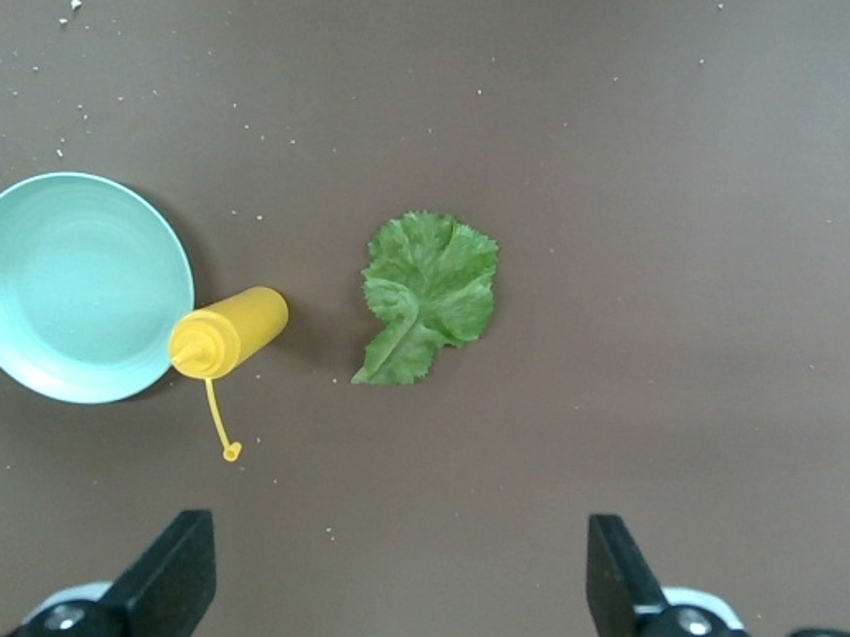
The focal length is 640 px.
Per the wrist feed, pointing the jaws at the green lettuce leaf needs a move up.
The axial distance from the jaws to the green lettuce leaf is thirty-nine centimetres.
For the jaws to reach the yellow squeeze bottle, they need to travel fourteen centimetres left, one centimetre up and twenty-five centimetres forward.
